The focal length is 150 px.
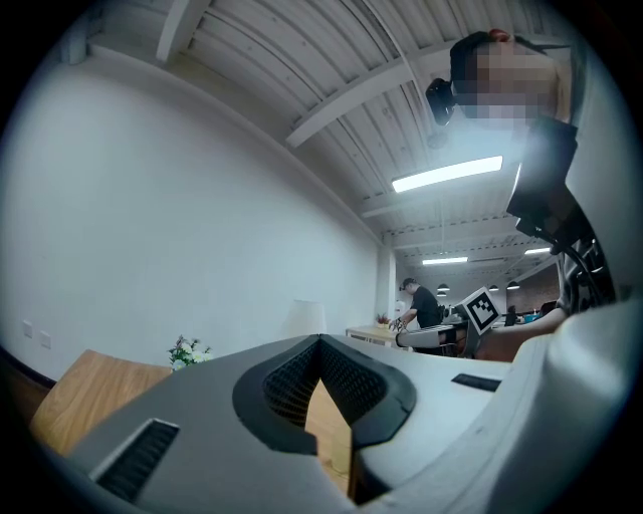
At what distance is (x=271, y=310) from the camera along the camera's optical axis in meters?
1.240

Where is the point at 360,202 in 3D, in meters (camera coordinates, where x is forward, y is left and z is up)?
(2.430, -0.688, 0.878)

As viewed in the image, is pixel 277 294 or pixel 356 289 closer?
pixel 277 294

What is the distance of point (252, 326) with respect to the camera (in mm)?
1094

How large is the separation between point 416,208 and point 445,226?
3.213 feet

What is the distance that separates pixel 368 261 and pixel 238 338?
239.1 centimetres

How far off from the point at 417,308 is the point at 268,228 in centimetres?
192.1

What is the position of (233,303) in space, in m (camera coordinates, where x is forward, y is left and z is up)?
(1.011, 0.636, -0.369)

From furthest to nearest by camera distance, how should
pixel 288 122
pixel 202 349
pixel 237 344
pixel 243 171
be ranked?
pixel 288 122 > pixel 243 171 > pixel 237 344 > pixel 202 349

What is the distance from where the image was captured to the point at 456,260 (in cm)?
282.0

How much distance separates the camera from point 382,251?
322.3cm

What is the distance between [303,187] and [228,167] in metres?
0.839

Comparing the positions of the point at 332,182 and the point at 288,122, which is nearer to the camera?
the point at 288,122

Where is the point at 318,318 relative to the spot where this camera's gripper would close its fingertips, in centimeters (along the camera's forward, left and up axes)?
(45.0, 0.9, -19.7)

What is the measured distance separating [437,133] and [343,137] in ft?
3.296

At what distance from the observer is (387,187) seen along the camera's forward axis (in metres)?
2.065

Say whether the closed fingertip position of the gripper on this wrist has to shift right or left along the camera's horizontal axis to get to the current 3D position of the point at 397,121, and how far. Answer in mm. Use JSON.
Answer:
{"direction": "right", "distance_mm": 784}

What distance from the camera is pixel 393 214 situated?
2.688m

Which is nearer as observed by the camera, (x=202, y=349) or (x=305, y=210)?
(x=202, y=349)

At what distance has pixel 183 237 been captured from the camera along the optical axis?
2.593ft

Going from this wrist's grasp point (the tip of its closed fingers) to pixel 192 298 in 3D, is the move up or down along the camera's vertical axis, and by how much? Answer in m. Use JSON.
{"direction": "down", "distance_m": 0.239}

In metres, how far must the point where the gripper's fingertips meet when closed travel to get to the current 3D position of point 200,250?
1.115

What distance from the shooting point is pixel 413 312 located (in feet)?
5.432

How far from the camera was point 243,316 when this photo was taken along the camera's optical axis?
105.1cm

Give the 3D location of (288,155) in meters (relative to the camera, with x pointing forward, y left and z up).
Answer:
(1.399, 0.316, 1.035)

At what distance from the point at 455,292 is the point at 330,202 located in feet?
15.492

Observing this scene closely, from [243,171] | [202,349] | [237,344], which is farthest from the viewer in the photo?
[243,171]
